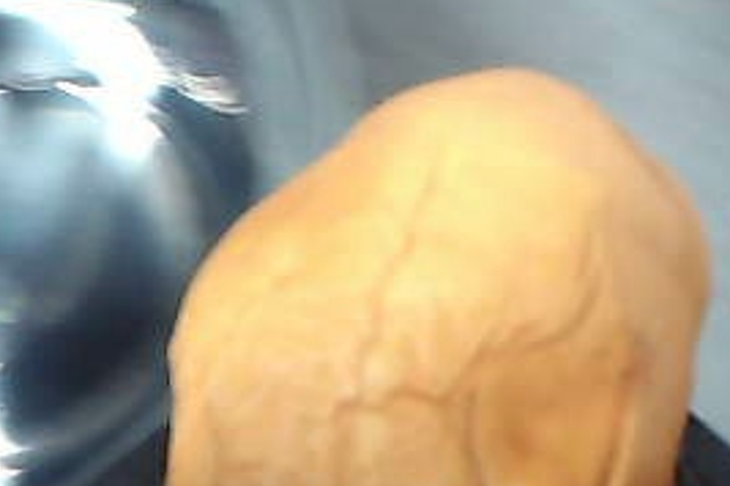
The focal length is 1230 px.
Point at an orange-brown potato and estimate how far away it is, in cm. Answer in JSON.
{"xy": [433, 350], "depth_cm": 9.6}
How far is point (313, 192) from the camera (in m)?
0.111
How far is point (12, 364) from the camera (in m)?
0.404
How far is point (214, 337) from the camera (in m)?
0.104
